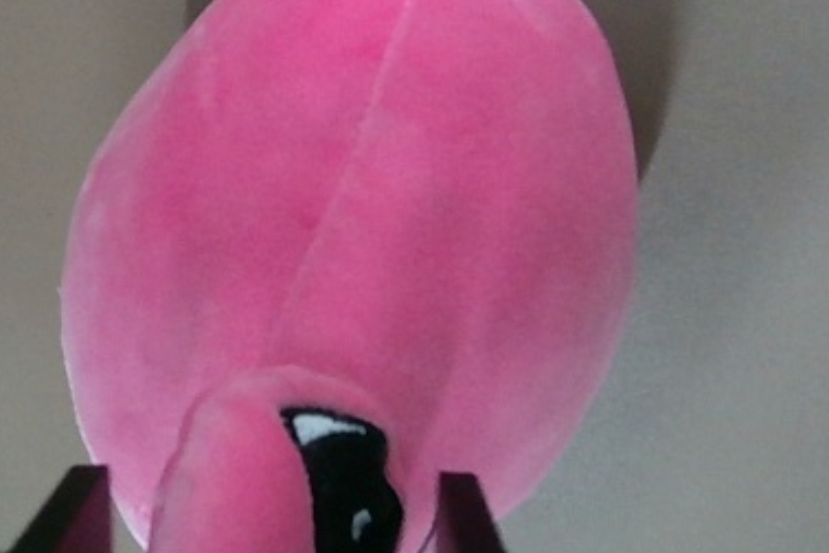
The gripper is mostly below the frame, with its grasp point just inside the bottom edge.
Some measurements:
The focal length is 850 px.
Would the gripper have to move left or right to meet the hot-pink toy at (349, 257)? Right
My hand camera: how far up or down to the hot-pink toy from my aim? Answer in centimeters. Round it. 6 centimetres up
